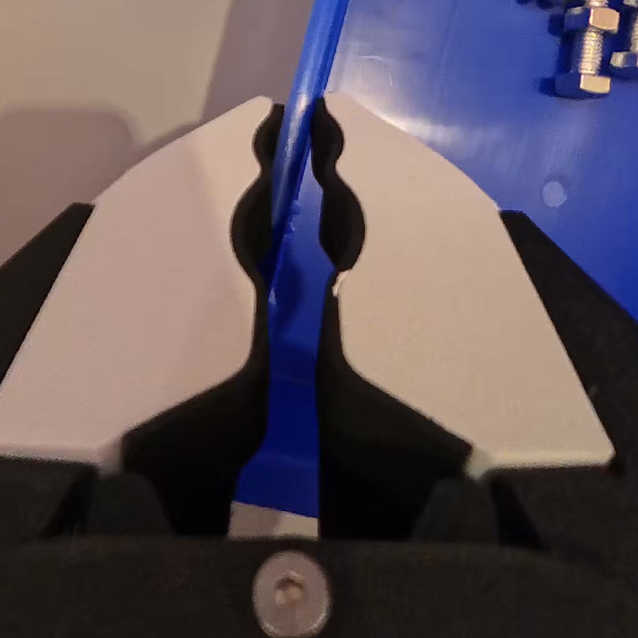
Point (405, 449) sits 7.3 cm from the camera.
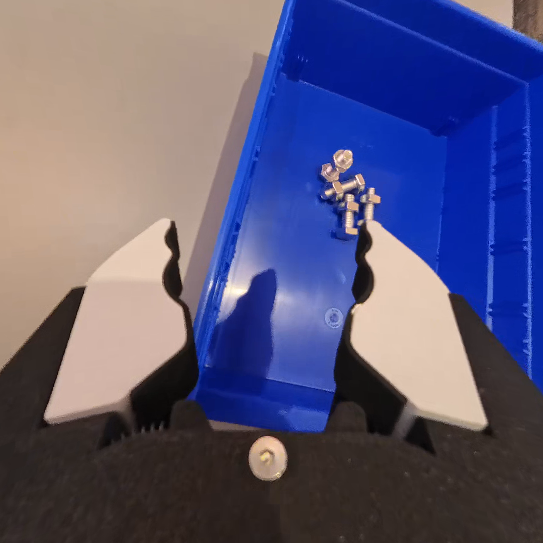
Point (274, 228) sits 25.3 cm from the camera.
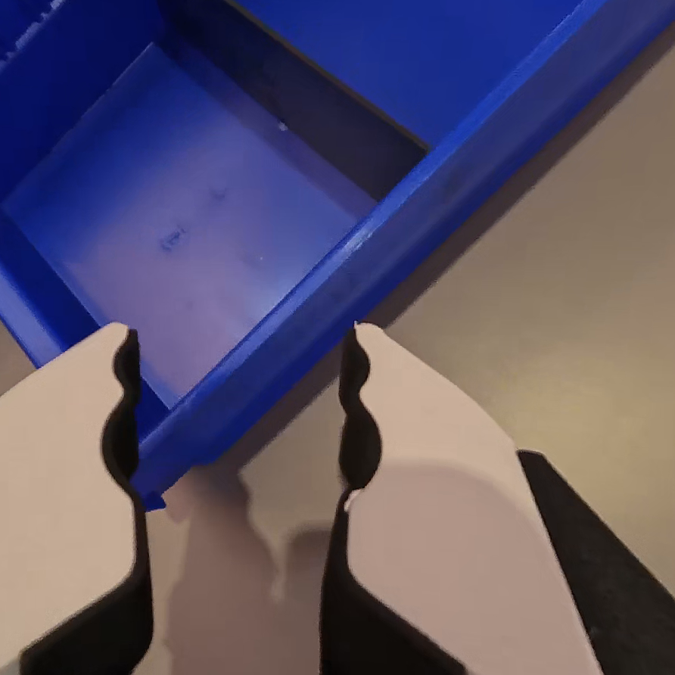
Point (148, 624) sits 7.3 cm from the camera.
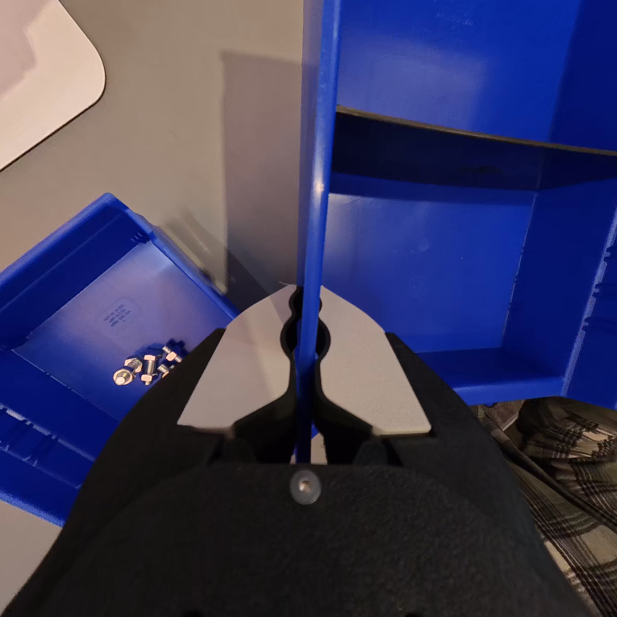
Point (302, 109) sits 13.1 cm from the camera.
